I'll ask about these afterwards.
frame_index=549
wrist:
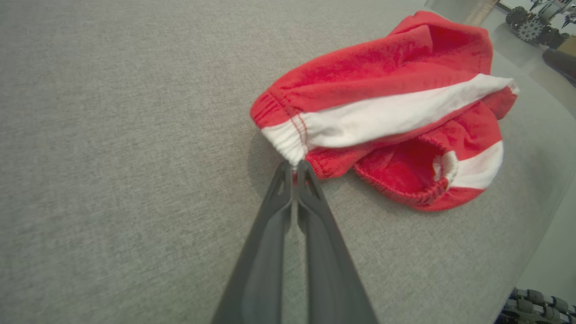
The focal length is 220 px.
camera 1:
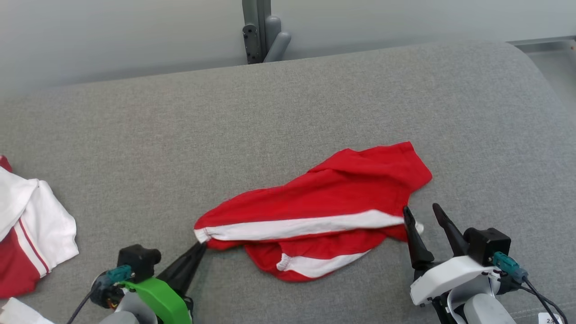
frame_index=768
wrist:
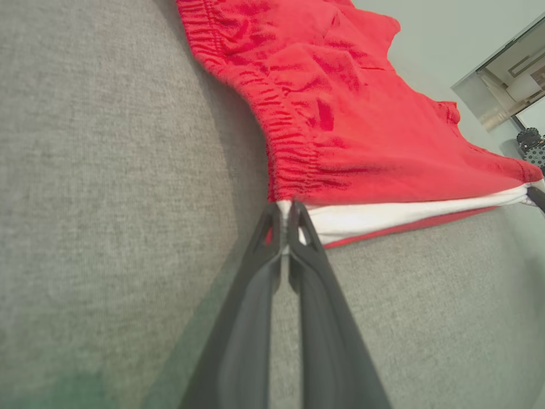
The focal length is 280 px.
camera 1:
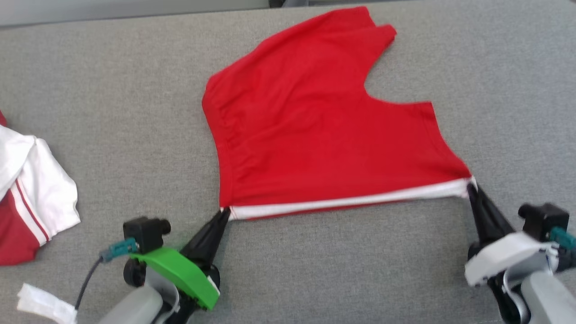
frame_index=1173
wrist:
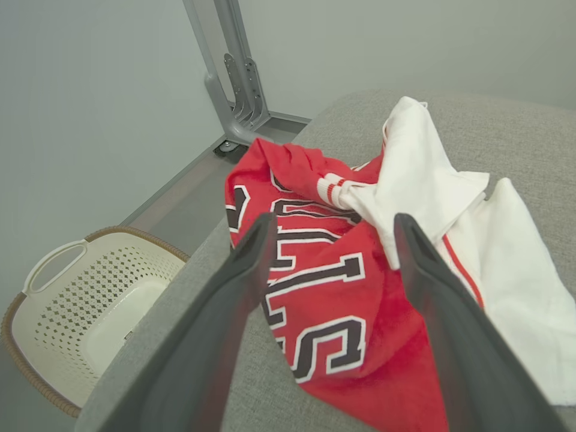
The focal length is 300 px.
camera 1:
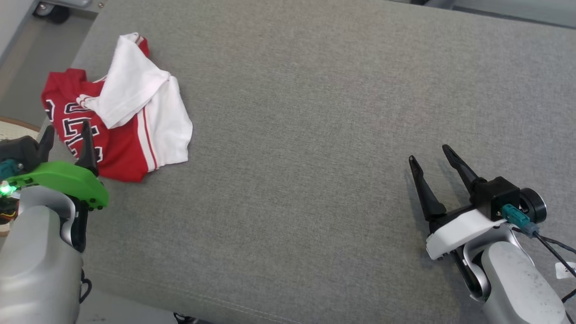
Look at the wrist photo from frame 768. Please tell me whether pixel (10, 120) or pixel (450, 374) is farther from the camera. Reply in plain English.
Of pixel (10, 120) and pixel (450, 374), the camera is farther from pixel (450, 374).

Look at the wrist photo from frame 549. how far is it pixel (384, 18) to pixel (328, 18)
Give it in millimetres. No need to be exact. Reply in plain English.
Taking depth into account, pixel (384, 18) and pixel (328, 18) are 124 mm apart.

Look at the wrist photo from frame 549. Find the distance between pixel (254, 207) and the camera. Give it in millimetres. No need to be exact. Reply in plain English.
The camera depth at pixel (254, 207) is 125 mm.

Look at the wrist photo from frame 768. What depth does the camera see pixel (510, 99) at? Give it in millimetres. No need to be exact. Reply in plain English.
Relative to the camera, pixel (510, 99) sits at a depth of 3386 mm.

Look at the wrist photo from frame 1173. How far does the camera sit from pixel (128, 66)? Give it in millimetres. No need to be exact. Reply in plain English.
Pixel (128, 66) has a depth from the camera of 602 mm.

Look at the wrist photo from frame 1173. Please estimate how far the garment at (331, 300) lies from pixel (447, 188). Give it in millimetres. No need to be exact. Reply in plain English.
Going straight from the garment at (331, 300) to pixel (447, 188) covers 127 mm.

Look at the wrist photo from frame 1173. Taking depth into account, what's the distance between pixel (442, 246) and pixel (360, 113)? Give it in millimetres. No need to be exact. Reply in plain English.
The distance from pixel (442, 246) to pixel (360, 113) is 247 mm.

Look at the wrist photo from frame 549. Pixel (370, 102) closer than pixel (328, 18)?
yes

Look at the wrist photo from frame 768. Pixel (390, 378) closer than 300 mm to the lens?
yes

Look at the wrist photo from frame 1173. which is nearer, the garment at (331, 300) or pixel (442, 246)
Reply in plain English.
Depth-wise, of the garment at (331, 300) and pixel (442, 246), the nearer is the garment at (331, 300).

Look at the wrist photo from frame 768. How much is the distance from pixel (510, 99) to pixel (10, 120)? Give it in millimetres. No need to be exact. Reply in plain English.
The straight-line distance between pixel (510, 99) and pixel (10, 120) is 4774 mm.

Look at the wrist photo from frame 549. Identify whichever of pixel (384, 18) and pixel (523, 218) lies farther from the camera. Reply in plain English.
Checking pixel (384, 18) against pixel (523, 218), the farther from the camera turns out to be pixel (384, 18).

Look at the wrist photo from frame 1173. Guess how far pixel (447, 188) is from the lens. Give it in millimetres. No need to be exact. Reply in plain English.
From the lens, pixel (447, 188) is about 198 mm away.

